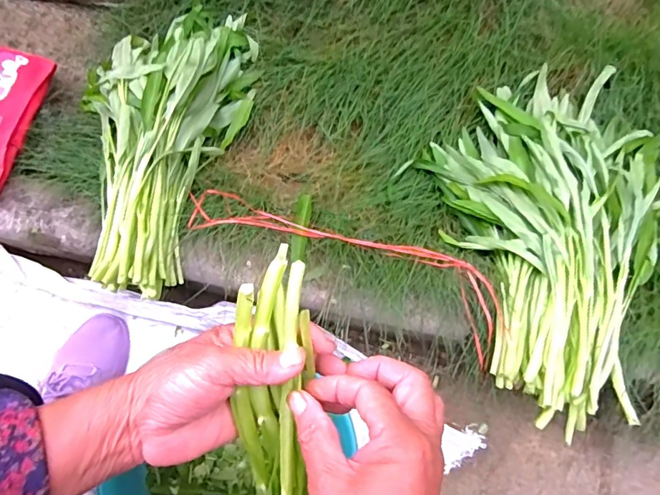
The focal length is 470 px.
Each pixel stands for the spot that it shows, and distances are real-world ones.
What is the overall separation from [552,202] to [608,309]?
145 millimetres

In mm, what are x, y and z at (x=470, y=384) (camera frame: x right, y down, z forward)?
(209, 207, 737)

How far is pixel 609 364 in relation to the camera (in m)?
0.60

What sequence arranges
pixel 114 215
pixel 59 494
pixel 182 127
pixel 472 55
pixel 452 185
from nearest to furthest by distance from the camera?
pixel 59 494
pixel 114 215
pixel 182 127
pixel 452 185
pixel 472 55

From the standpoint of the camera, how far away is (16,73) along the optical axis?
0.65 meters

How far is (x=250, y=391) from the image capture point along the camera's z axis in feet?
1.00

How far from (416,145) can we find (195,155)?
0.33 m

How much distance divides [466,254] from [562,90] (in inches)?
12.28

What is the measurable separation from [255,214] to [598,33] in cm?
56.1

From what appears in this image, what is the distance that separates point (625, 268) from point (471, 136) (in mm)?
272

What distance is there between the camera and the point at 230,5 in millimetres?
721

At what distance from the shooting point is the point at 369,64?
2.392ft

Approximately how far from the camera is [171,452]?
0.28 meters

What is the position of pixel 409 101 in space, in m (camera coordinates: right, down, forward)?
(0.118, -0.221, 0.731)

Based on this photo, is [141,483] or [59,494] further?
[141,483]

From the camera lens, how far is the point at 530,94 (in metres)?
0.73

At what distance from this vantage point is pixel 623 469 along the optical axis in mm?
738

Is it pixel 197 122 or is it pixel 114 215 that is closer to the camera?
pixel 114 215

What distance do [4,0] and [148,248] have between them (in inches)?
23.12

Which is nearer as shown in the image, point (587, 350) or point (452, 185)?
point (587, 350)

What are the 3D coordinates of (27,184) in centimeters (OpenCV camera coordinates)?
(-41.2, -8.6, 61.3)

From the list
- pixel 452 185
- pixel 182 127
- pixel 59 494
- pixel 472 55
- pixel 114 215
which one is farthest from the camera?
pixel 472 55

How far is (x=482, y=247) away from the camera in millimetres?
626
